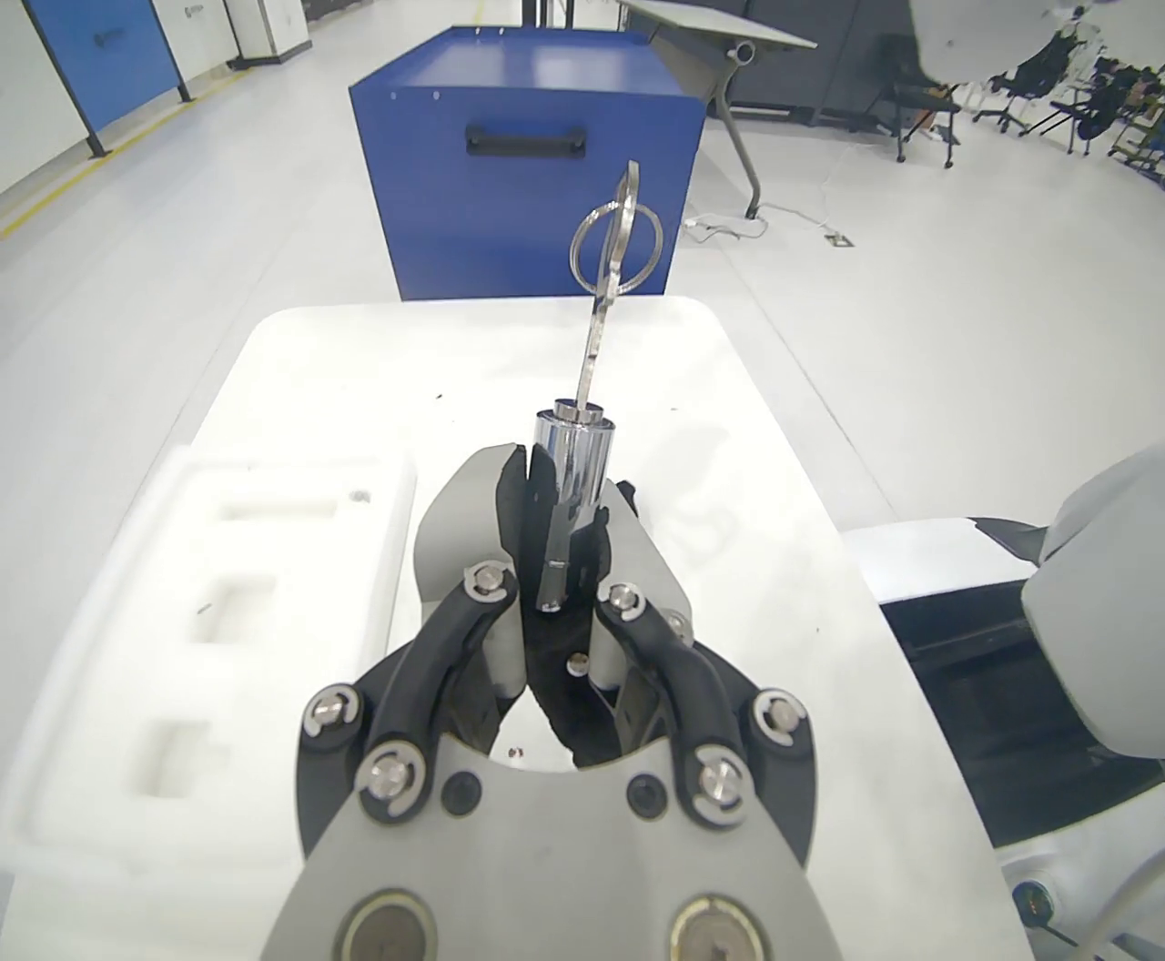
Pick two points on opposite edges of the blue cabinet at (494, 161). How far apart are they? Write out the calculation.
Real size ~ 40.5 cm
Edges: (366, 165), (694, 157)
Size in pixels = sqrt((694 - 366)**2 + (165 - 157)**2) = 328 px
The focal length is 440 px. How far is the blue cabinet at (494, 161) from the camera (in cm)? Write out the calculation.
Depth = focal length * real size / size in pixels = 440 * 40.5 / 328 = 54.3 cm
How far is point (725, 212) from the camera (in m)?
2.303
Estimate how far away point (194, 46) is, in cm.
352.1
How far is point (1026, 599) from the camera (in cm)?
32.7
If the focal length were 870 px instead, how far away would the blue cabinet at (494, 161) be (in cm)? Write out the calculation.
Depth = focal length * real size / size in pixels = 870 * 40.5 / 328 = 107.4 cm
